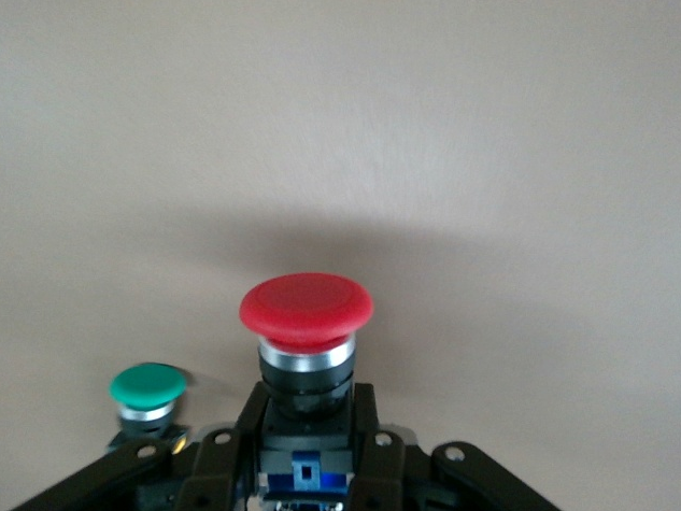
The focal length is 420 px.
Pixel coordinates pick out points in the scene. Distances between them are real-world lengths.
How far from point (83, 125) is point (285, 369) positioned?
0.20 m

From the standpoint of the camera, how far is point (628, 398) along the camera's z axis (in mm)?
246

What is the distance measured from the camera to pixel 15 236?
245 millimetres

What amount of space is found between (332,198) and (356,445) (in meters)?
0.14

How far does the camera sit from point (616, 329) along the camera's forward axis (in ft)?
0.79

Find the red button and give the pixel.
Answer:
(307, 307)

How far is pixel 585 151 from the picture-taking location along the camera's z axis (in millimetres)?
226

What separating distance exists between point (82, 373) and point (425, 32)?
0.929 ft

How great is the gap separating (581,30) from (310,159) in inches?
6.28

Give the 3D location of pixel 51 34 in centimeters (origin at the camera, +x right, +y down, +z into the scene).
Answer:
(-15.9, -12.1, 22.8)

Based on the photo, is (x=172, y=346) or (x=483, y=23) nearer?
(x=483, y=23)

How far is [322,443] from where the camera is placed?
12.0 cm

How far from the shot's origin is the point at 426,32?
221mm

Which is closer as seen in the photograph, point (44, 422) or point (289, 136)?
point (289, 136)

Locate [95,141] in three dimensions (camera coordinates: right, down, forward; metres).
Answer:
(-0.139, -0.065, 0.236)

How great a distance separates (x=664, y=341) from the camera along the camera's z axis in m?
0.24

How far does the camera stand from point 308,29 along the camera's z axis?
0.732 ft

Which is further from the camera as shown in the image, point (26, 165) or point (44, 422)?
point (44, 422)
